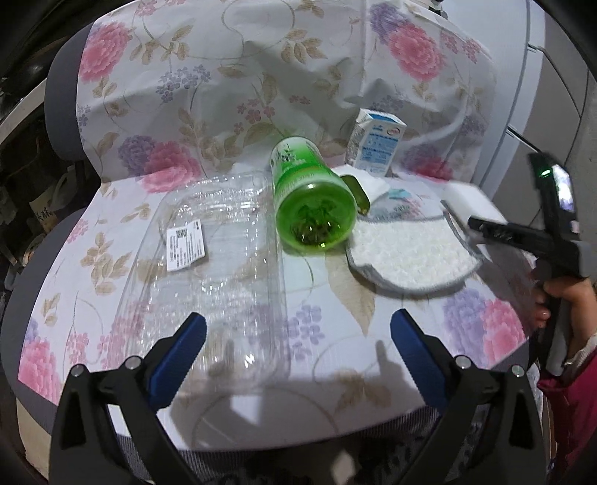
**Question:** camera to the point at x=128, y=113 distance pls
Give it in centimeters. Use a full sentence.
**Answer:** The camera is separated from the point at x=128, y=113 by 21.6 centimeters.

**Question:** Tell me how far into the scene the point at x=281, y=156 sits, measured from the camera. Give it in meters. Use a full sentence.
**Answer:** Along the camera's viewing axis, the point at x=281, y=156 is 0.234 meters out.

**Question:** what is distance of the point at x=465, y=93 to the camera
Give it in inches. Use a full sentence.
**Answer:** The point at x=465, y=93 lies at roughly 10.1 inches from the camera.

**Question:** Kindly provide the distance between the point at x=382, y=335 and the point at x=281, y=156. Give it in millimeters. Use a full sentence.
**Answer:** The point at x=281, y=156 lies at a distance from the point at x=382, y=335 of about 201 millimeters.

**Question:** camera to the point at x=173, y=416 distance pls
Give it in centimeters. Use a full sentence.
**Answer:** The depth of the point at x=173, y=416 is 10.6 centimeters.

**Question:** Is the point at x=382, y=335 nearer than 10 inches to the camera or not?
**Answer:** yes

